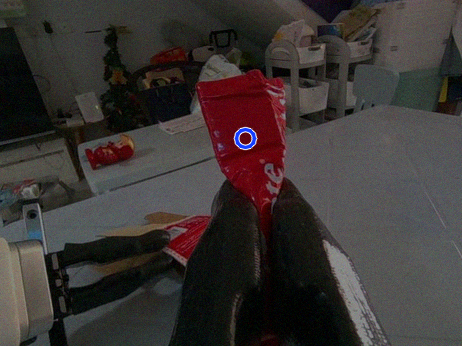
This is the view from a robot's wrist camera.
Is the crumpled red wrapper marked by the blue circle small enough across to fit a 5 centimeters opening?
Yes.

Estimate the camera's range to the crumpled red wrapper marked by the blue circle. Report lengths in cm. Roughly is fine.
Approximately 9 centimeters.

